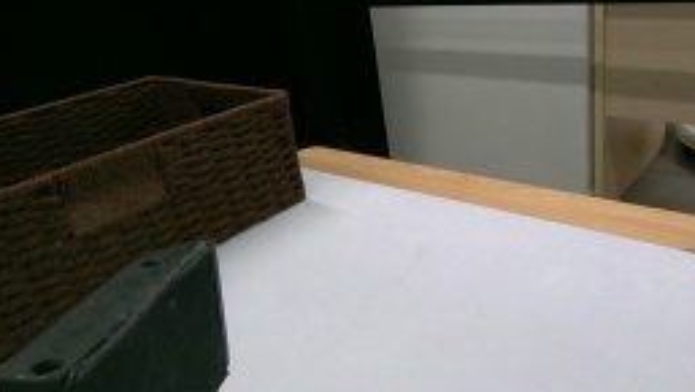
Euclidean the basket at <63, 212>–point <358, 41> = 1351 millimeters
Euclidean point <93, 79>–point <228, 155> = 852 millimeters
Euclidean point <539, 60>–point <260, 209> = 1142 millimeters
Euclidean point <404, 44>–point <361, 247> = 1347 millimeters
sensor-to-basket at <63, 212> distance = 482 millimeters
